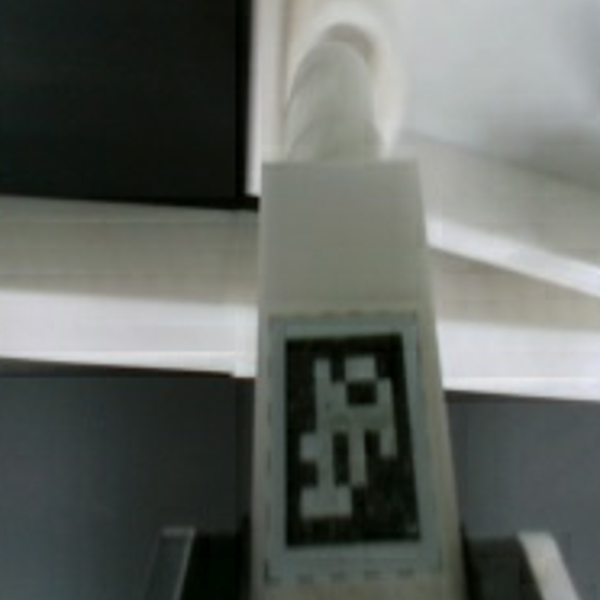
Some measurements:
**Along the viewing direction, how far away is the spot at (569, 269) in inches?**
roughly 6in

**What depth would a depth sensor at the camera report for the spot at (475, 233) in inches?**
roughly 6in

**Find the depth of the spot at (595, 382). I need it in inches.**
roughly 7in

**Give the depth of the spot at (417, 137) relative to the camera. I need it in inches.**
roughly 7in

